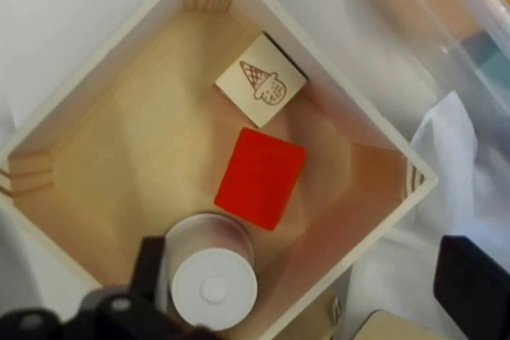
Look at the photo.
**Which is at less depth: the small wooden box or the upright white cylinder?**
The upright white cylinder

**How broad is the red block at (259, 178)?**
Roughly 3.2 centimetres

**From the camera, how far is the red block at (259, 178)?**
Roughly 23.2 centimetres

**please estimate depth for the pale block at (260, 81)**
Roughly 22.5 centimetres

